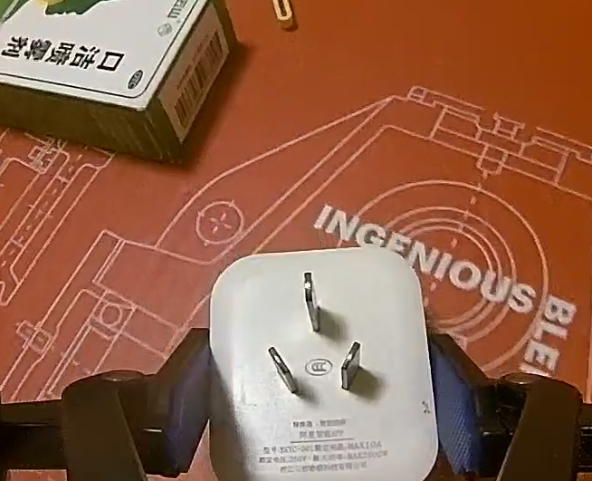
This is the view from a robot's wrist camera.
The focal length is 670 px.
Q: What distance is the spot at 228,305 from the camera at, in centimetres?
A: The depth is 13.8 cm.
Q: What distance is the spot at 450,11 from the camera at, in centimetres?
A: The depth is 23.1 cm.
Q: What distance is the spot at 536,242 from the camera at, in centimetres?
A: The depth is 18.7 cm.
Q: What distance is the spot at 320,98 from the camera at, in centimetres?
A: The depth is 22.2 cm.
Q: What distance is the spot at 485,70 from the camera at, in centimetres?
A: The depth is 21.6 cm.
